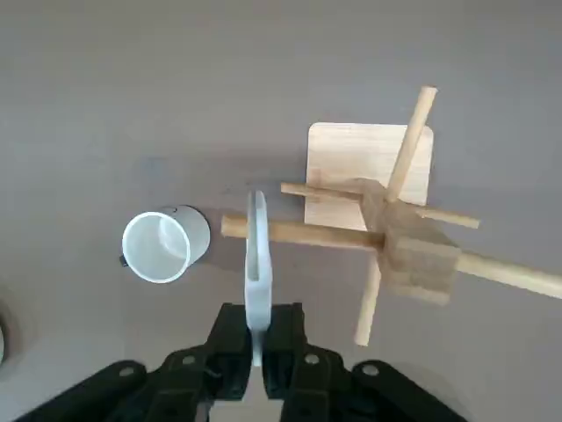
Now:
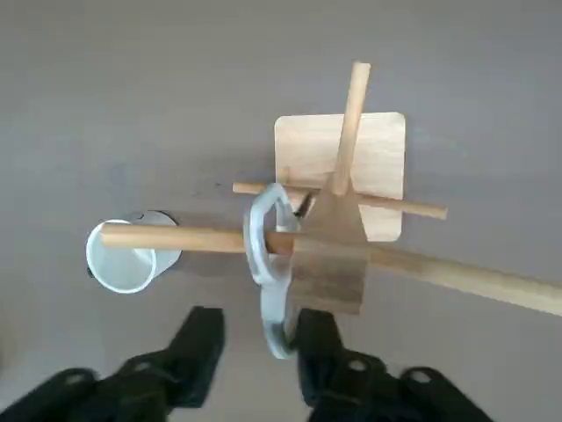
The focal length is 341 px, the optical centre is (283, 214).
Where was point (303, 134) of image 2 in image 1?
[335, 141]
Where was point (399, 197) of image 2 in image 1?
[423, 204]
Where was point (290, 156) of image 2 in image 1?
[322, 160]
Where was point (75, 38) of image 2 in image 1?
[119, 35]
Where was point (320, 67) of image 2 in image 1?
[355, 78]
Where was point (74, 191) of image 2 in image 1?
[107, 182]
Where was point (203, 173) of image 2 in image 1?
[235, 172]
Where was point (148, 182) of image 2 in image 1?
[181, 177]
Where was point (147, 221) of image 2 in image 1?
[182, 215]
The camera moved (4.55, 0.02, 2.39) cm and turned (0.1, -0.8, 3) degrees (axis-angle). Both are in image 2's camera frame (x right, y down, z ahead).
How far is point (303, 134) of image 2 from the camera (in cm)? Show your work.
In image 1: (335, 141)
Lens distortion: small
Corrected for the turn = (335, 141) rotated by (-0.1, 0.8, -3) degrees = (336, 139)
Parallax in x = 336 - 303 = 33 px
Pixels from centre = 336 - 283 = 53 px
Depth = (focal length × move right - pixels from centre × move ahead) / parallax = (341 × 4.55 - 53 × 2.39) / 33 = (1551.55 - 126.67) / 33 = 1424.88 / 33 = 43.2 cm
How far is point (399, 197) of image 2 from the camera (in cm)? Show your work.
In image 1: (423, 204)
Lens distortion: small
Corrected for the turn = (423, 204) rotated by (-0.1, 0.8, -3) degrees = (428, 197)
Parallax in x = 428 - 399 = 29 px
Pixels from centre = 428 - 283 = 145 px
Depth = (focal length × move right - pixels from centre × move ahead) / parallax = (341 × 4.55 - 145 × 2.39) / 29 = (1551.55 - 346.55) / 29 = 1205 / 29 = 41.6 cm
